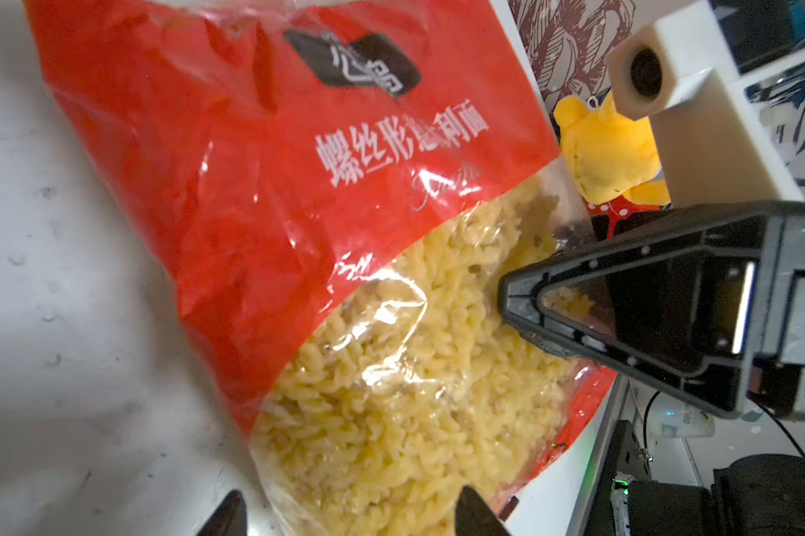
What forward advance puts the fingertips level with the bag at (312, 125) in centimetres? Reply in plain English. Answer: 4.3 cm ahead.
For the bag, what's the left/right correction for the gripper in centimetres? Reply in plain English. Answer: It comes to 1.0 cm to the left.
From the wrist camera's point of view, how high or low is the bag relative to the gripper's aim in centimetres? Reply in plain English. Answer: It's 8.0 cm up.
